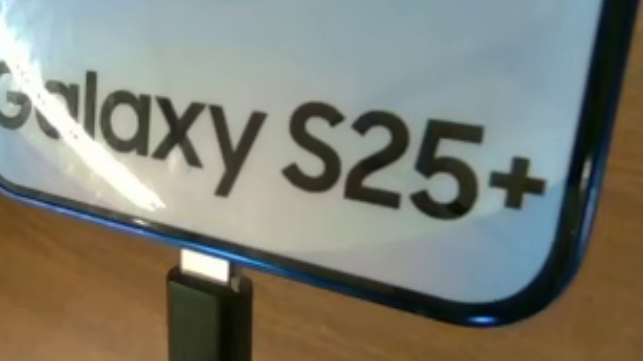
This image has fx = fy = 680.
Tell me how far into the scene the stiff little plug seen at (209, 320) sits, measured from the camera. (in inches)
Approximately 3.2 in.

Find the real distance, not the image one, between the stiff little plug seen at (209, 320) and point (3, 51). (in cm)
Approximately 4.1 cm.

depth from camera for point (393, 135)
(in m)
Approximately 0.064 m.

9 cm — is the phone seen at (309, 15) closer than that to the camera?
Yes.

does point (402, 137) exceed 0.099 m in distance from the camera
No.

